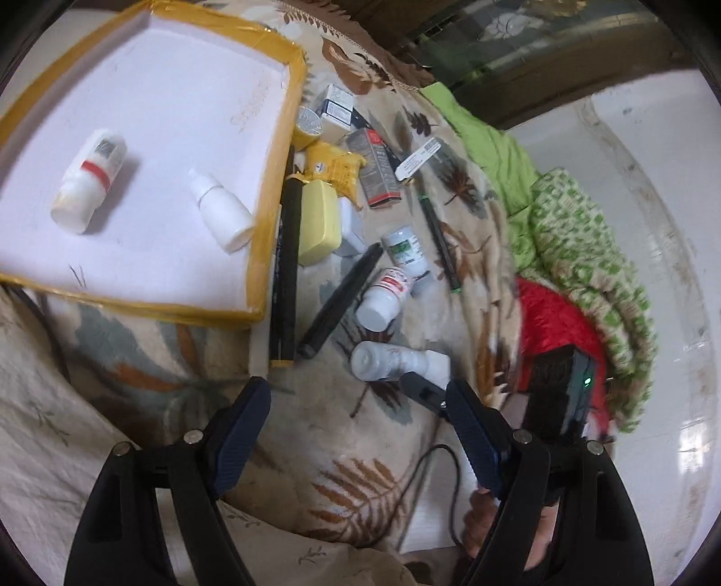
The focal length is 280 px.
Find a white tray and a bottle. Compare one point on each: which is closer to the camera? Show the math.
White tray: at (189, 96), depth ≈ 15.5 cm
Bottle: at (384, 298), depth ≈ 24.0 cm
Compare the depths: 15.5 < 24.0
Closer to the camera: white tray
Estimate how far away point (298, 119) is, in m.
0.206
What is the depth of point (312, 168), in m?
0.220
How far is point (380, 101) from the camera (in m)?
0.337
